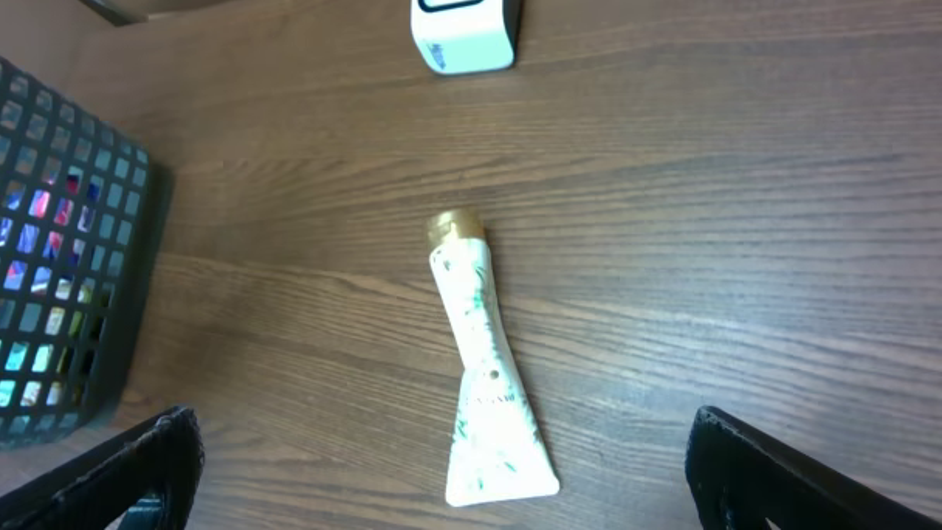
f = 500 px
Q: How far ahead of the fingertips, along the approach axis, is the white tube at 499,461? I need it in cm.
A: 18.2 centimeters forward.
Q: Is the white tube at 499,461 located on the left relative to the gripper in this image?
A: no
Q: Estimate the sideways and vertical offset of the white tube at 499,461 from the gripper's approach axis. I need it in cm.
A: 3.9 centimeters right / 20.6 centimeters down.
